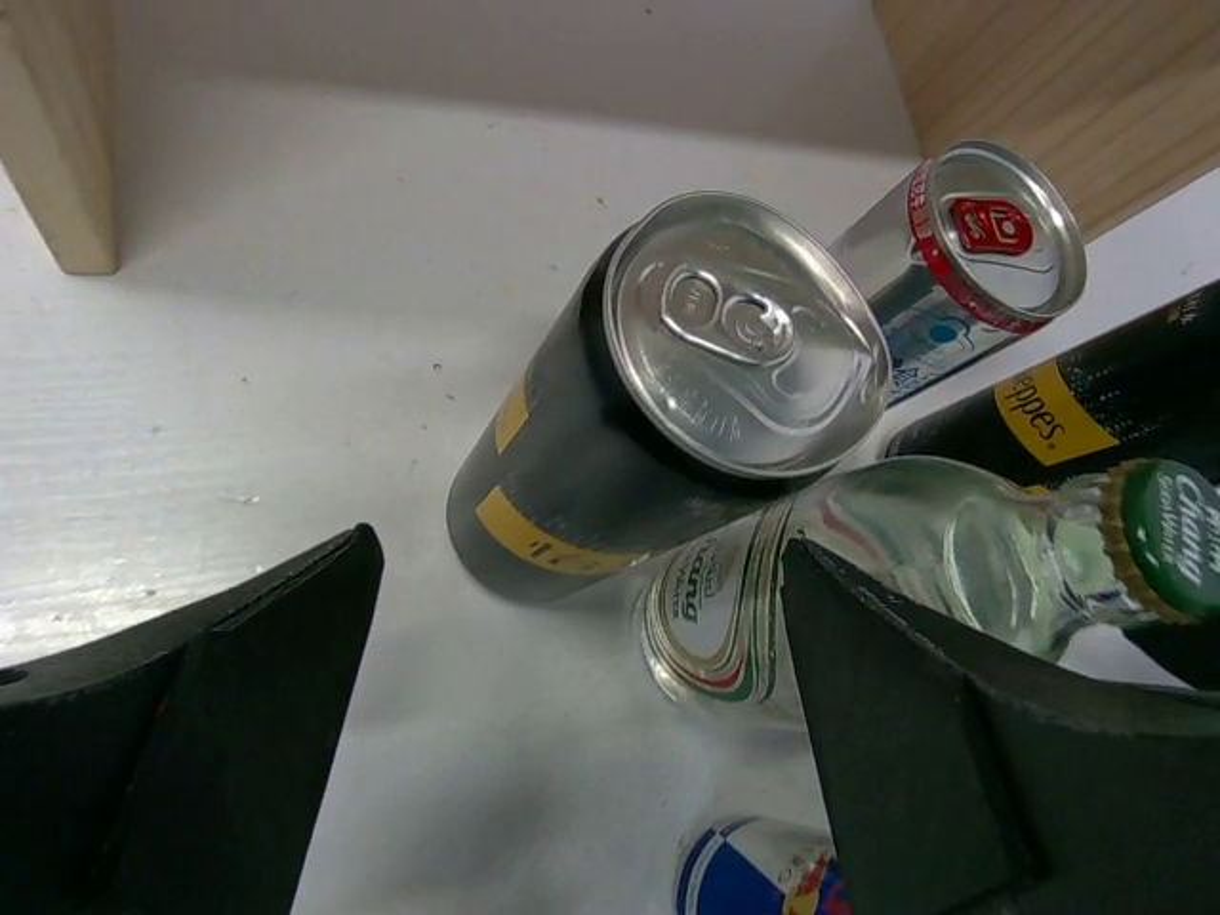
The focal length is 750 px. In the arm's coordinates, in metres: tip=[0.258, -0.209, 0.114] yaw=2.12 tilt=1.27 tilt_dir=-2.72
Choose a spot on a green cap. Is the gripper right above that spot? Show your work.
Green cap: pixel (1163, 525)
Where the gripper would land: (462, 623)
Offset right in the image ≈ 0.082 m
Offset up in the image ≈ -0.001 m
Image right, in the arm's axes = (cos(yaw), sin(yaw)) = (cos(2.12), sin(2.12)) = (-0.522, 0.853)
Image up, in the arm's axes = (-sin(yaw), cos(yaw)) = (-0.853, -0.522)
Move = offset right × image right + offset up × image up = 0.082 × (-0.522, 0.853) + (-0.001) × (-0.853, -0.522) = (-0.042, 0.070) m
New position = tip + move = (0.258, -0.209) + (-0.042, 0.070) = (0.216, -0.139) m
Length of the move = √((-0.042)² + 0.070²) = 0.082 m
Lined up (within 0.02 m)? 0.082 ≥ 0.02, so no
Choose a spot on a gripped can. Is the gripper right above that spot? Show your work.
Gripped can: pixel (710, 370)
Where the gripper would land: (462, 623)
Offset right in the image ≈ 0.008 m
Offset up in the image ≈ 0.023 m
Image right, in the arm's axes = (cos(yaw), sin(yaw)) = (cos(2.12), sin(2.12)) = (-0.522, 0.853)
Image up, in the arm's axes = (-sin(yaw), cos(yaw)) = (-0.853, -0.522)
Move = offset right × image right + offset up × image up = 0.008 × (-0.522, 0.853) + 0.023 × (-0.853, -0.522) = (-0.024, -0.005) m
New position = tip + move = (0.258, -0.209) + (-0.024, -0.005) = (0.234, -0.214) m
Length of the move = √((-0.024)² + (-0.005)²) = 0.025 m
Lined up (within 0.02 m)? 0.025 ≥ 0.02, so no
